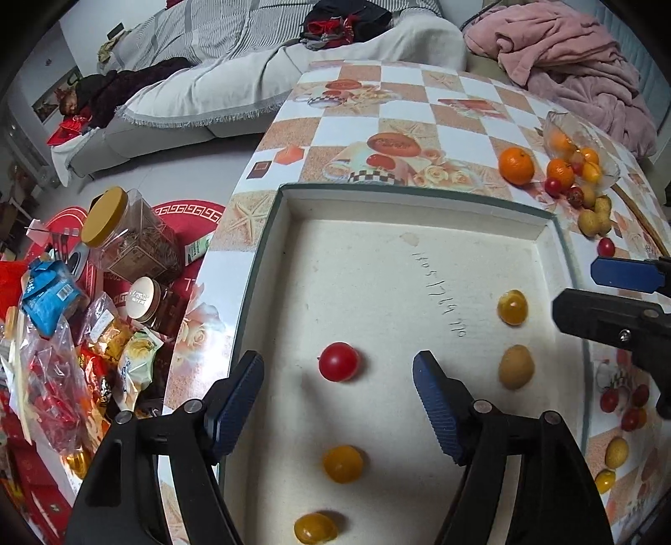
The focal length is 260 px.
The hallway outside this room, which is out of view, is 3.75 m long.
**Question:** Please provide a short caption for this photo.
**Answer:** Small produce in a white tray

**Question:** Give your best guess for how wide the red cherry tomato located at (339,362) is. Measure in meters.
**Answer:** I'd put it at 0.022 metres.

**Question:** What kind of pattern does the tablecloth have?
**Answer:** The tablecloth has a checked pattern decorated with images such as flowers and starfish.

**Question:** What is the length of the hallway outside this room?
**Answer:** 3.75 m

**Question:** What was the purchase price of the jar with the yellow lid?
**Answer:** The photo does not show what the jar cost, so I cannot tell.

